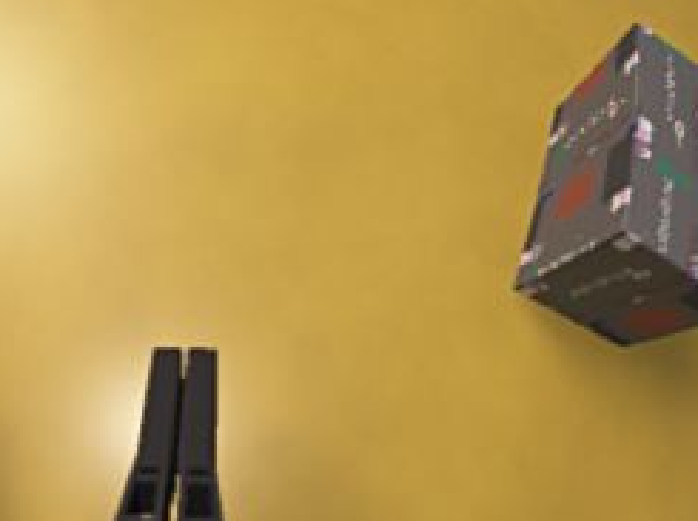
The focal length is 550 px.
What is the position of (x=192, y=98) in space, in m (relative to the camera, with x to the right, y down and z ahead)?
(-0.062, -0.066, 0.208)

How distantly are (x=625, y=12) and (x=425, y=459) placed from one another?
28.3 cm

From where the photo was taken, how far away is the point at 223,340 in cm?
18.5

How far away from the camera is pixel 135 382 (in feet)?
0.569

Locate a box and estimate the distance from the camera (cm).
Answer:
(642, 197), 15.6 cm

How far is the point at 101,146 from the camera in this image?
0.634 feet

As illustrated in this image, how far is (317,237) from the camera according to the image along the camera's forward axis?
0.203m

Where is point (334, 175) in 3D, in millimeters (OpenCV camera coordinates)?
(-5, -33, 212)

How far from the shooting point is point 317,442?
0.183m

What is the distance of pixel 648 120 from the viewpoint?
0.548 feet

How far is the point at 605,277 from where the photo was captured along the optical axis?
0.582 feet

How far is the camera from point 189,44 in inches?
8.46
